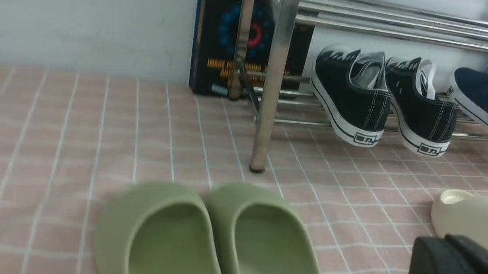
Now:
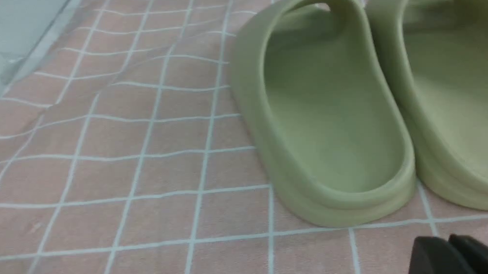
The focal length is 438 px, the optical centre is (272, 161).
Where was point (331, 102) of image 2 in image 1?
out of view
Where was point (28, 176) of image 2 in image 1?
out of view
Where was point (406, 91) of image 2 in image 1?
out of view
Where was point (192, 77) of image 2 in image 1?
[58, 242]
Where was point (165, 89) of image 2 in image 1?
[32, 255]
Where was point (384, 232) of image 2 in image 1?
out of view
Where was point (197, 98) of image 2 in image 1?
[62, 265]
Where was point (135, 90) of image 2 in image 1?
[3, 254]
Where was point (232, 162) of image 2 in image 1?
out of view
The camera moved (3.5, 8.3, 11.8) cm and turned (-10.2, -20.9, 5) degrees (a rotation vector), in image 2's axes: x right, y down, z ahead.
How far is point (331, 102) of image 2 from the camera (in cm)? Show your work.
In image 1: out of view, so can't triangulate
Depth by eye: about 32.7 cm
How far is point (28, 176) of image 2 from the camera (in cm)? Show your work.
In image 1: out of view, so can't triangulate
Depth by eye: about 32.2 cm
